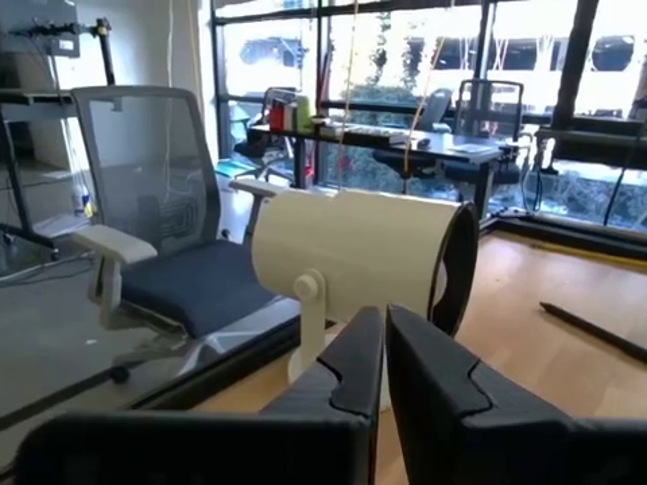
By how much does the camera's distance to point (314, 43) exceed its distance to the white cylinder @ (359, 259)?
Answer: 301cm.
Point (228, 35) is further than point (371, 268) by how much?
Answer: 347cm.
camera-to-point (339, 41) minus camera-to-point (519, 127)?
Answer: 72cm.
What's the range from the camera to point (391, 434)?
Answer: 32cm.
